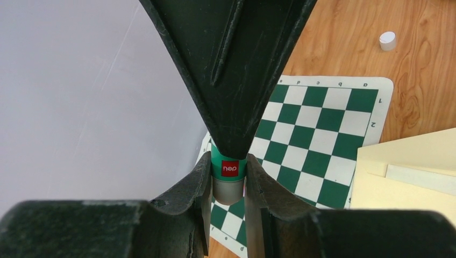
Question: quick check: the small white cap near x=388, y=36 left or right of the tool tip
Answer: right

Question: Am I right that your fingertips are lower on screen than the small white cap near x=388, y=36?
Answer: yes

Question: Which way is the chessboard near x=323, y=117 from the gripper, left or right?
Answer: right

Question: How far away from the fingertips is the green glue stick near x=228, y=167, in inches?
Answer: 1.3 inches

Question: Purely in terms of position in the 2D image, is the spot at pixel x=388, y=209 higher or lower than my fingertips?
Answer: lower

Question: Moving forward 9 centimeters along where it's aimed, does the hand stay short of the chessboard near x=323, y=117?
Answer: yes

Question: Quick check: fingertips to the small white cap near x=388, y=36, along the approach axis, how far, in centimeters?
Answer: 24.0 centimeters

